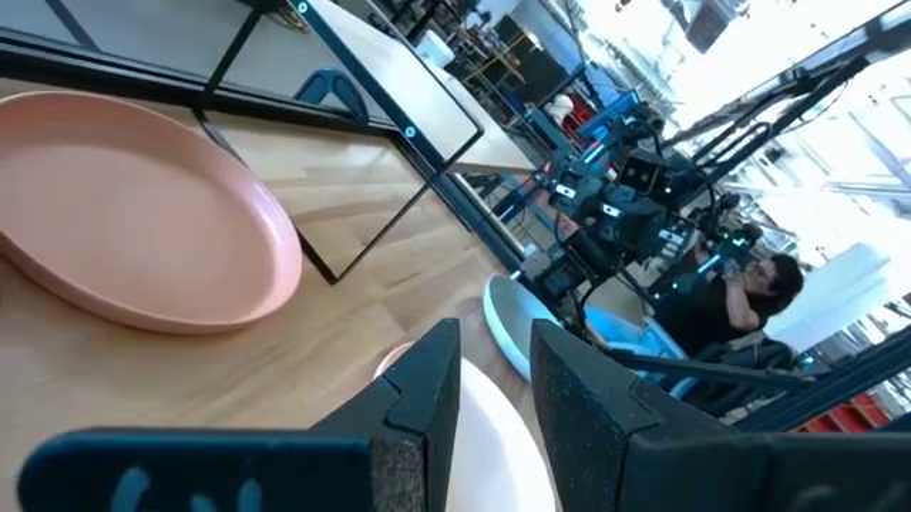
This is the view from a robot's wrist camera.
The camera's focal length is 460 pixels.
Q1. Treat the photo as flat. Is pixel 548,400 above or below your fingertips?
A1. Pixel 548,400 appears below the fingertips in the photo.

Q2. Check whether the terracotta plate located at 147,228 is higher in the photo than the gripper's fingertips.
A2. Yes.

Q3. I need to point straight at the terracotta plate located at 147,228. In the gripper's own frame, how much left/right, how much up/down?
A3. You'd move 20.7 centimeters to the left and 2.4 centimeters down.

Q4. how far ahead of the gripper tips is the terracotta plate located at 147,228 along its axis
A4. About 18.0 centimeters along the axis.

